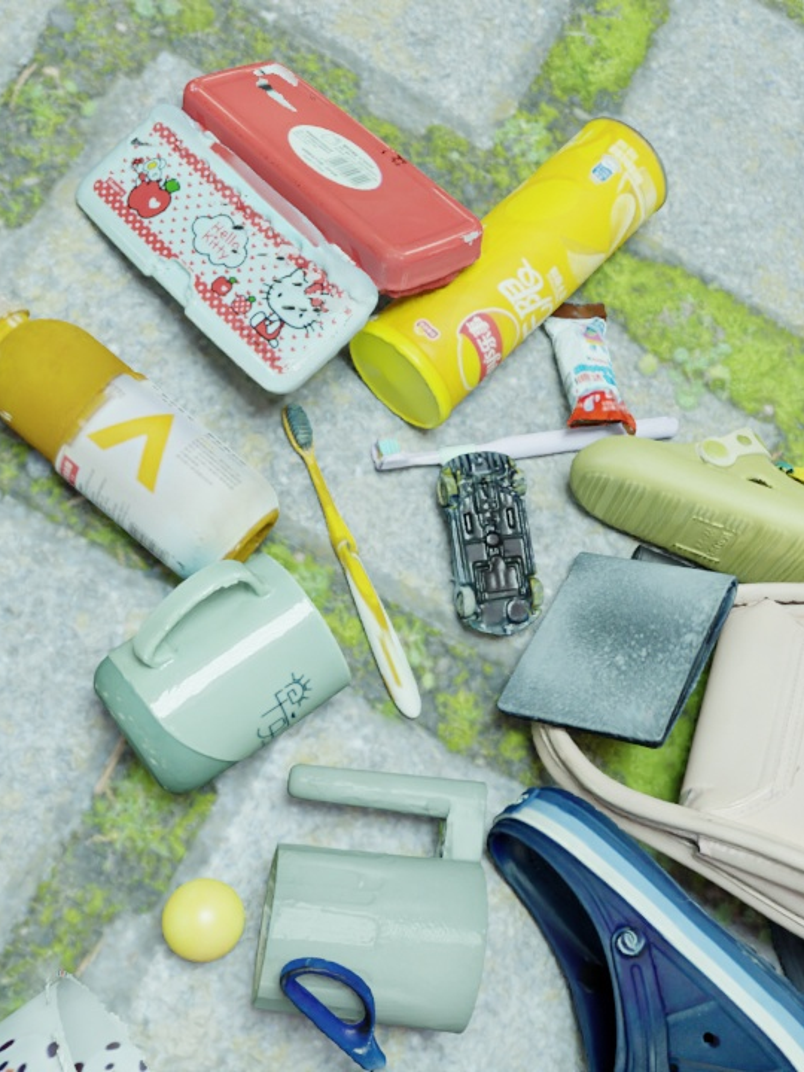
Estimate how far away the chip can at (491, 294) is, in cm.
79.8
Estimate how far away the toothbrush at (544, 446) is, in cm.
80.1
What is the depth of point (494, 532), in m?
0.753
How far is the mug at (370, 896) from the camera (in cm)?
67.9
